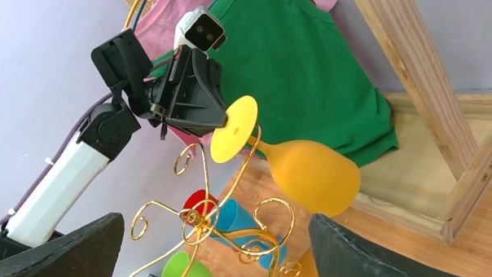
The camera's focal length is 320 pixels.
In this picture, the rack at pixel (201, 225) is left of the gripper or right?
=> Left.
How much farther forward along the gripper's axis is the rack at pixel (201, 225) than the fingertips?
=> Approx. 109 mm.
